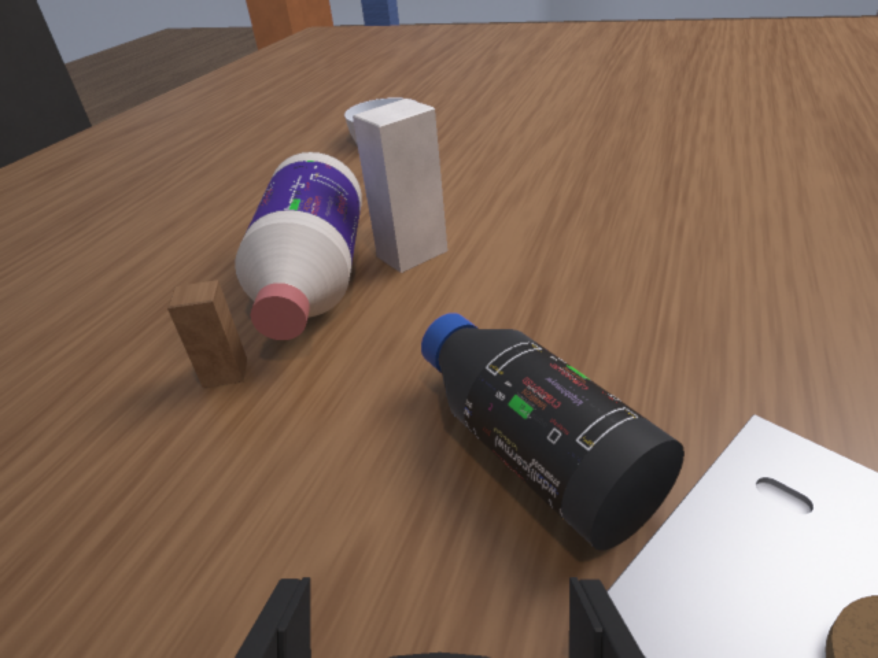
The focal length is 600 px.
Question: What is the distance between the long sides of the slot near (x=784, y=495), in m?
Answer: 0.009 m

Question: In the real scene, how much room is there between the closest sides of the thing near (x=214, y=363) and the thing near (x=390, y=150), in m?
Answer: 0.121 m

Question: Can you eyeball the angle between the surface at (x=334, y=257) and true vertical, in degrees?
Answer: 18°

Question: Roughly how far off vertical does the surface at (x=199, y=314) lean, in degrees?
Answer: 0°

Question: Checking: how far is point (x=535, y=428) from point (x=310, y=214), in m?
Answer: 0.200 m

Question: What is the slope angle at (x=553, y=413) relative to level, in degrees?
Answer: 24°

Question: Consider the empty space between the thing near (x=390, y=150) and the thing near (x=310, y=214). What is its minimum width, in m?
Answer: 0.009 m

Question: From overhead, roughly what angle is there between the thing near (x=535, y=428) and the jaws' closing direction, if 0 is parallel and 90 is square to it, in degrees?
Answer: 55°

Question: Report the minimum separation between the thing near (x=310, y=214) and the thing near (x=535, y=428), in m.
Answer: 0.069 m

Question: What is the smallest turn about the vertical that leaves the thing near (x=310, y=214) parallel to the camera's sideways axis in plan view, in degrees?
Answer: 88°

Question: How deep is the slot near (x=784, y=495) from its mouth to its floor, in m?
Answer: 0.003 m

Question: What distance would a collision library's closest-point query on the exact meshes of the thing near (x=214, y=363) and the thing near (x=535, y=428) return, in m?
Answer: 0.105 m

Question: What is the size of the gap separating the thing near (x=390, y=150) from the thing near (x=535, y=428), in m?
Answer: 0.109 m

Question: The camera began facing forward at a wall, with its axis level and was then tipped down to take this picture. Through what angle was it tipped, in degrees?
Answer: 37°

